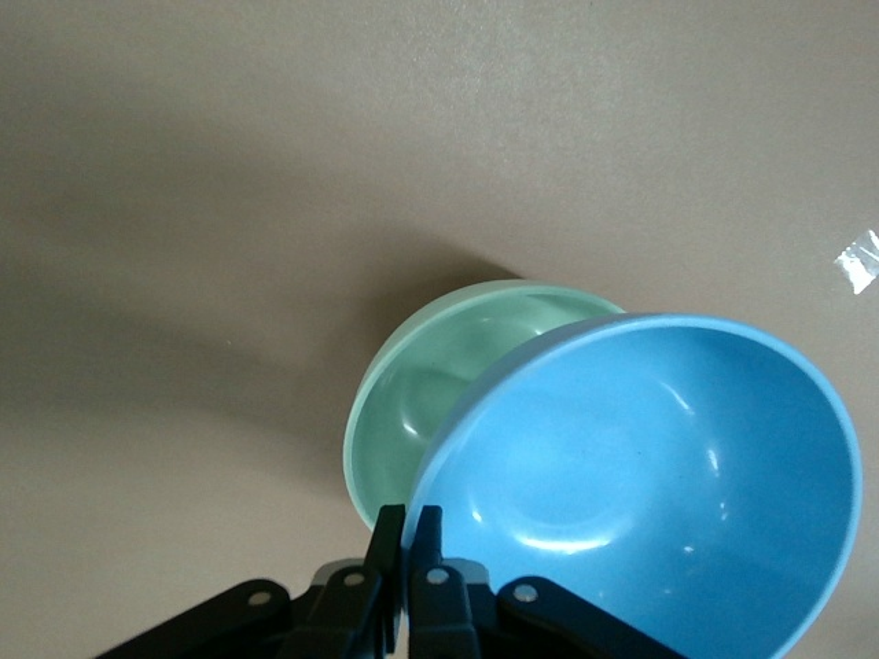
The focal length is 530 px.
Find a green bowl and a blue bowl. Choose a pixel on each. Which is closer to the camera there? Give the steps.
Green bowl: pixel (426, 364), depth ≈ 23.9 cm
Blue bowl: pixel (661, 466), depth ≈ 18.4 cm
Depths: 18.4 < 23.9
Answer: blue bowl
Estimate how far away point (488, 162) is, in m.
0.221
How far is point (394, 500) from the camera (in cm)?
22.9
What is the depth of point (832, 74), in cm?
23.6
